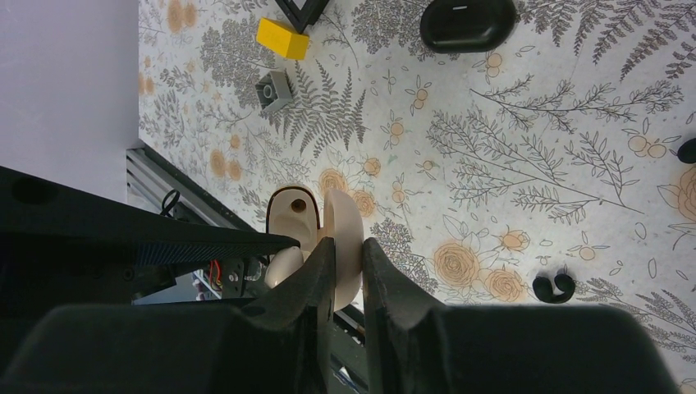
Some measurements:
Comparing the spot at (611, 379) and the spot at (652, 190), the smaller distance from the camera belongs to the spot at (611, 379).
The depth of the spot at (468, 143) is 28 centimetres.
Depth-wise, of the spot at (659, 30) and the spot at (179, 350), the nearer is the spot at (179, 350).
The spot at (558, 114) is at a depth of 24 centimetres.
